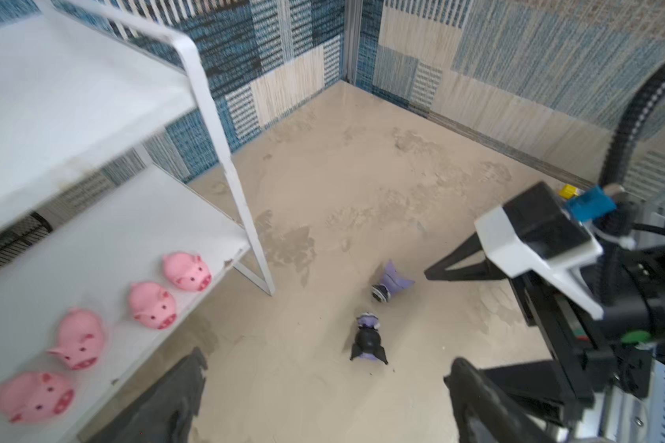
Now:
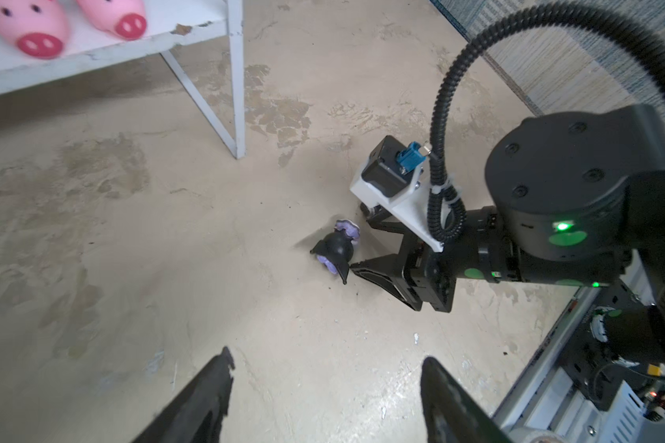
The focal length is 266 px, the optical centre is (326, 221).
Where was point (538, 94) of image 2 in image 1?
[484, 128]
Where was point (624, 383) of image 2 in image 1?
[656, 363]
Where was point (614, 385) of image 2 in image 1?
[645, 368]
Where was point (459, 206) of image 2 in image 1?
moved
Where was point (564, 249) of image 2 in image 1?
moved
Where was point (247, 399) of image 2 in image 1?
out of view
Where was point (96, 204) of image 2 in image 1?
hidden
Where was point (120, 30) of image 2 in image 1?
[200, 288]
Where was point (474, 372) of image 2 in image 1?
hidden
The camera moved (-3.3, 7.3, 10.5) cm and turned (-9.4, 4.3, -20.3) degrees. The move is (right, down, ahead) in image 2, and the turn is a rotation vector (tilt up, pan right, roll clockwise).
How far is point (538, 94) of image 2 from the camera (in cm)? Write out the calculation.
Same point in image 1: (484, 128)
Lens distortion: small, but non-square pixels can throw off triangulation
Depth by eye ≈ 57.9 cm
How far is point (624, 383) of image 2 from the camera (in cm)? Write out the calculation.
Same point in image 1: (656, 363)
Lens distortion: small, but non-square pixels can throw off triangulation
Depth by eye ≈ 35.2 cm
